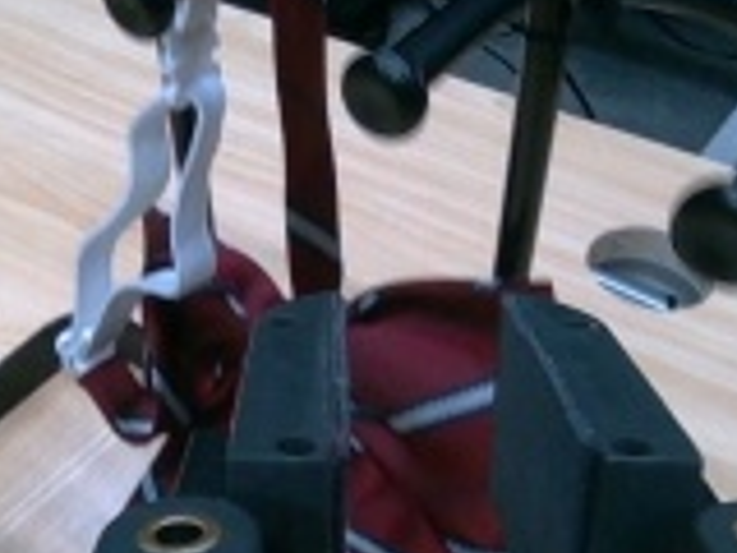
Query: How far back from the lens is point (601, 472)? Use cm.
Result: 7.5 centimetres
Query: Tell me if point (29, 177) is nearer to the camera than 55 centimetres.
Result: Yes
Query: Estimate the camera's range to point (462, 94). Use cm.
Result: 48.2 centimetres
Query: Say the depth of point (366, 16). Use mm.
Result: 1787 millimetres
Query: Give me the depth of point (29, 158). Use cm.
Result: 43.3 centimetres
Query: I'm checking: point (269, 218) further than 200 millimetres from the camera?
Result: Yes
